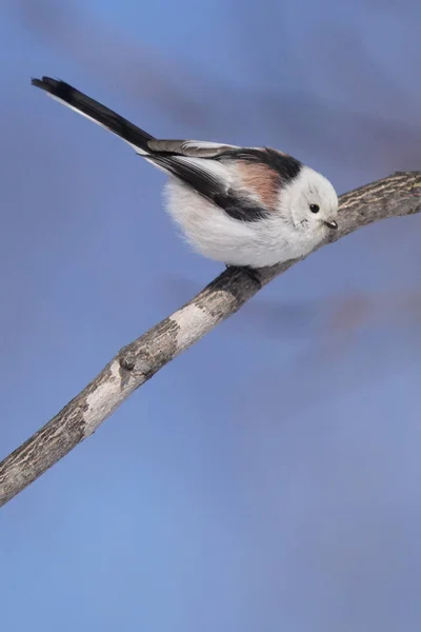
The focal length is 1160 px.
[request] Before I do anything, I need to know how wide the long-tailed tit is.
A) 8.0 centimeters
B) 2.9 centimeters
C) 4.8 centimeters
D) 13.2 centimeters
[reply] C
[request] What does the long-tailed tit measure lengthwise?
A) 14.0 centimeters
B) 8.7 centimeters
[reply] A
